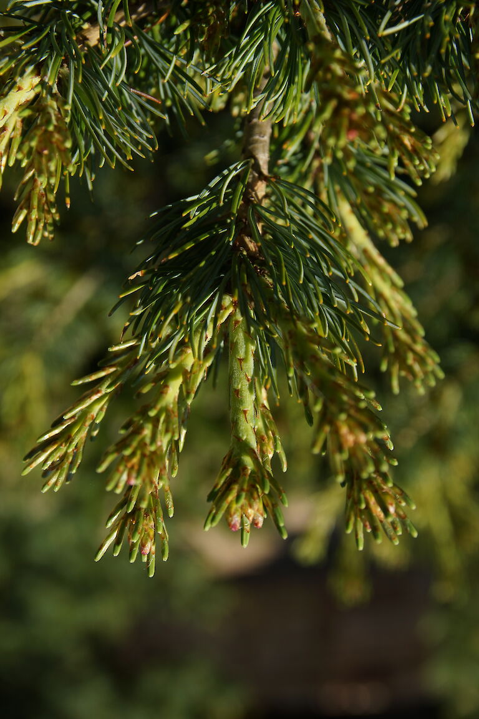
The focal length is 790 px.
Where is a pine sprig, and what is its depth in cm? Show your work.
Position in the image: (246, 447)
Opposite edges: (237, 307), (246, 544)
Size in the image = sqrt((246 - 237)^2 + (544 - 307)^2) = 237 px
Physical size: about 9.0 cm
Distance = focal length * physical size / size in the image = 790 * 9.0 / 237 = 30.0 cm
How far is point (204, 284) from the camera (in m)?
0.314
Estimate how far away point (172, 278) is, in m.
0.332
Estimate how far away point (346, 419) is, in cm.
26.7
